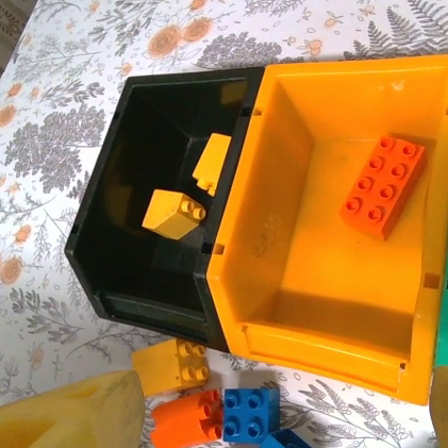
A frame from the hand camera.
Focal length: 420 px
Dragging the orange-yellow bin at <322, 298> to the left in the image: away from the centre or toward the centre? toward the centre
From the wrist camera's view, which side of the orange lego at <189, 420> faces toward the gripper: right or left? right
Would a small pan to the right move the orange-yellow bin at <322, 298> closer to the edge of the picture? no
